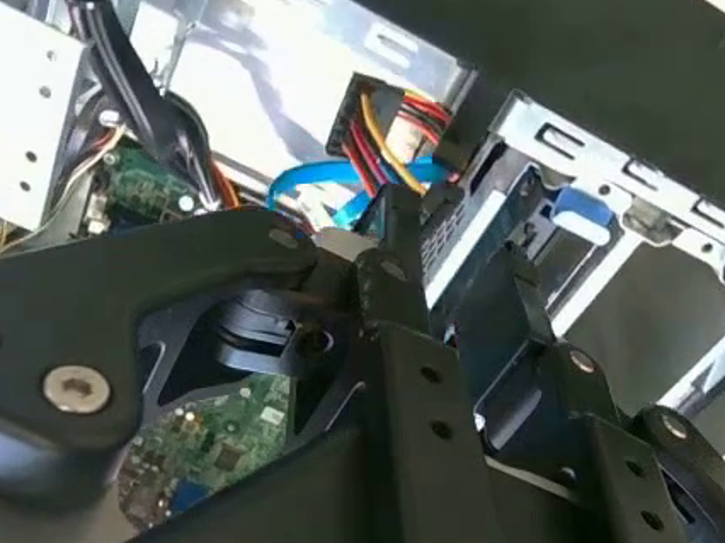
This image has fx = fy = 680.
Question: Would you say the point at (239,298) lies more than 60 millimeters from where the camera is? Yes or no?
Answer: Yes.

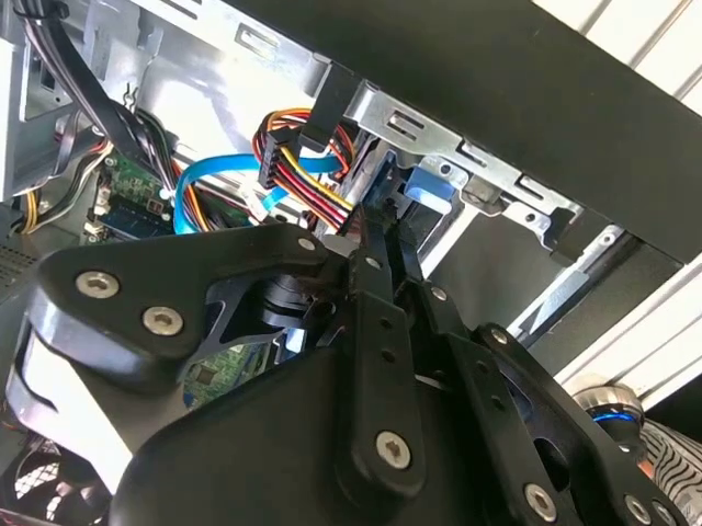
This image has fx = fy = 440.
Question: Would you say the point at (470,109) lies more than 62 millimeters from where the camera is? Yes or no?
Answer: Yes.

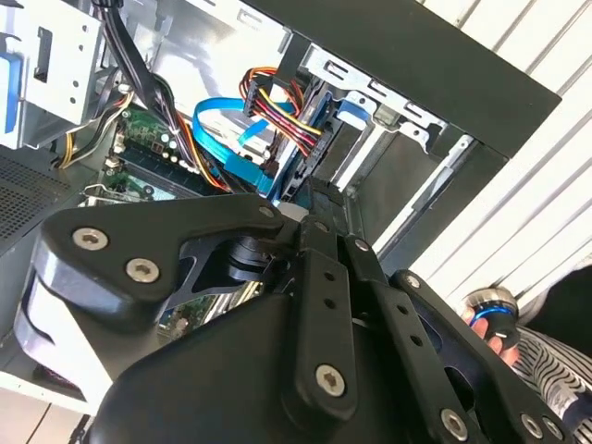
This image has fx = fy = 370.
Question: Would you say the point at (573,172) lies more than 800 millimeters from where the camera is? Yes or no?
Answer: No.

